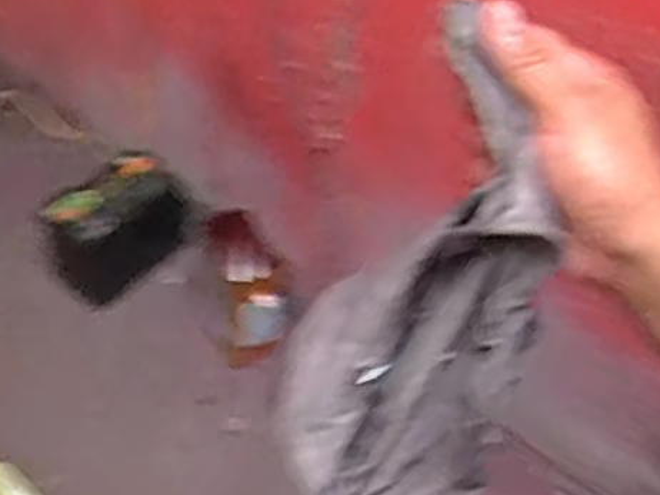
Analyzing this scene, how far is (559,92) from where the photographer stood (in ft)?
1.30

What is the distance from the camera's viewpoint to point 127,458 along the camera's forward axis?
1.75 metres

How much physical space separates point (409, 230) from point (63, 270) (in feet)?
2.52

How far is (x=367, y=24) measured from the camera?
127.1 cm

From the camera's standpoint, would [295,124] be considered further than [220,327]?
No

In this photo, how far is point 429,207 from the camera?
1429mm

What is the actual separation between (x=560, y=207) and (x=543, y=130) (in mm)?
36

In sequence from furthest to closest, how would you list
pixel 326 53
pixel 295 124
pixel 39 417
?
pixel 39 417
pixel 295 124
pixel 326 53

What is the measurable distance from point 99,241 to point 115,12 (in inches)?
18.18

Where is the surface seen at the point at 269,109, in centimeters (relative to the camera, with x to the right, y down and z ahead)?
(-9.9, -22.6, 147.0)

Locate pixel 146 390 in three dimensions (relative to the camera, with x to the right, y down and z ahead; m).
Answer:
(-0.365, 0.284, 1.805)

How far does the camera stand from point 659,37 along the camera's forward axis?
1.13m

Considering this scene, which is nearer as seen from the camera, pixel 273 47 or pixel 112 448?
pixel 273 47

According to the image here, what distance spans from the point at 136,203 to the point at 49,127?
0.47 metres

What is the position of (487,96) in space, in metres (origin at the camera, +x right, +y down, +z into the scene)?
(0.072, -0.069, 0.413)

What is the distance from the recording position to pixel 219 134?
1.59 metres

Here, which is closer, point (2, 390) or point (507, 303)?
point (507, 303)

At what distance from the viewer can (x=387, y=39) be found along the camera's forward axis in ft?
4.15

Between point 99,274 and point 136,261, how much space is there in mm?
84

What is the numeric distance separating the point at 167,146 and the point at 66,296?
41.2 centimetres

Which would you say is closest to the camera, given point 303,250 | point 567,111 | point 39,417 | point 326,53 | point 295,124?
point 567,111

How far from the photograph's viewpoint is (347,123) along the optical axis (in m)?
1.39

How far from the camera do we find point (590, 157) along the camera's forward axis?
1.278 ft
